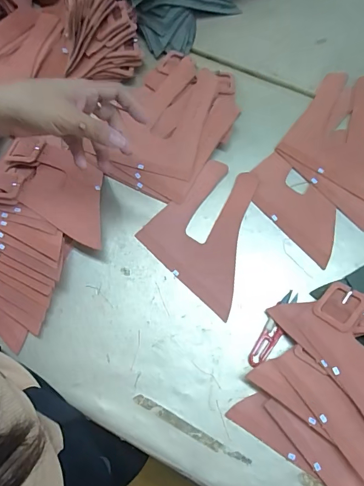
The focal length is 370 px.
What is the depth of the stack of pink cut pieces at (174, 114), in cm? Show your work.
Edges: (206, 68), (148, 195)
True size ≈ 19.4 cm
Size in pixels = sqrt((206 - 148)^2 + (195 - 68)^2) = 140 px
Distance from the camera = focal length * true size / size in pixels = 370 * 19.4 / 140 = 51.3 cm
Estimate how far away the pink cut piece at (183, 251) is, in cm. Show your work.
Edges: (256, 176), (165, 267)
True size ≈ 17.2 cm
Size in pixels = sqrt((256 - 165)^2 + (267 - 176)^2) = 129 px
Distance from the camera = focal length * true size / size in pixels = 370 * 17.2 / 129 = 49.3 cm
